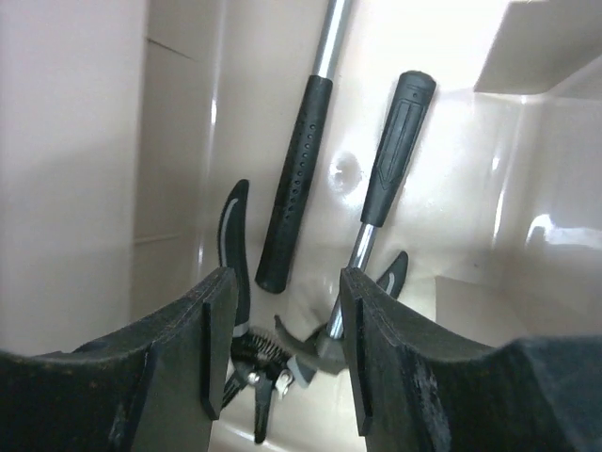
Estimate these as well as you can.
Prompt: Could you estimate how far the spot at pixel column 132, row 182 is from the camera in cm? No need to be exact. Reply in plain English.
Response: In camera coordinates, the spot at pixel column 132, row 182 has a depth of 12 cm.

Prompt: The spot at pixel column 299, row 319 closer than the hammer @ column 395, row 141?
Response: no

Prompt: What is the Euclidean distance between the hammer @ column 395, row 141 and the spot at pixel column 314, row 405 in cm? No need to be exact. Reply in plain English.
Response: Going straight from the hammer @ column 395, row 141 to the spot at pixel column 314, row 405 covers 17 cm.

